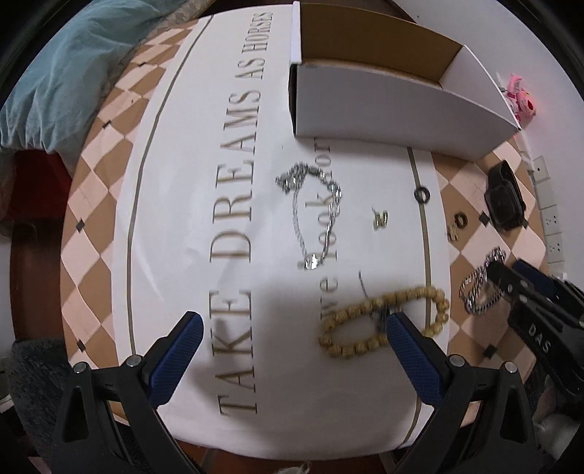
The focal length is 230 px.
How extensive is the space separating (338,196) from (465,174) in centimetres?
12.8

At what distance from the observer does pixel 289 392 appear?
125 mm

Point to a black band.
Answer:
(505, 204)

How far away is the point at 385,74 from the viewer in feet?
0.267

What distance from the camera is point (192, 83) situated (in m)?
0.162

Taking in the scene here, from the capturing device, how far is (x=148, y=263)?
0.137 metres

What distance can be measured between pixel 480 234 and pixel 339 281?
13.5 centimetres

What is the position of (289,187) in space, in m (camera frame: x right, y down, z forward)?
(-0.002, -0.040, 0.145)

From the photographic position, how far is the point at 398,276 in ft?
0.448

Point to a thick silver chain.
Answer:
[478,286]

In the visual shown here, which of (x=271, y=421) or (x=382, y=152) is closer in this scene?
(x=271, y=421)

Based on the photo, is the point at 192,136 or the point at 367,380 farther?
the point at 192,136

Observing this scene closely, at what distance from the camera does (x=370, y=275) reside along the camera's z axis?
0.449 ft

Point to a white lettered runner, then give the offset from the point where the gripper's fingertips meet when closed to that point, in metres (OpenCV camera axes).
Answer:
(233, 204), offset (-0.039, -0.064, 0.012)

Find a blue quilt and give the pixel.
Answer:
[73, 69]

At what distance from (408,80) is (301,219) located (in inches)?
4.25

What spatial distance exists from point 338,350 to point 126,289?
0.159 metres

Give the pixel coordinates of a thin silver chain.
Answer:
(314, 215)

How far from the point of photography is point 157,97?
0.160m

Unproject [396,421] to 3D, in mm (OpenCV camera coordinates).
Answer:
(79, 133, 120)

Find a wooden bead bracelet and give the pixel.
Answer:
(383, 321)

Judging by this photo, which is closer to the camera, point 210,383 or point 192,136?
point 210,383

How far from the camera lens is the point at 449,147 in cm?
13.7
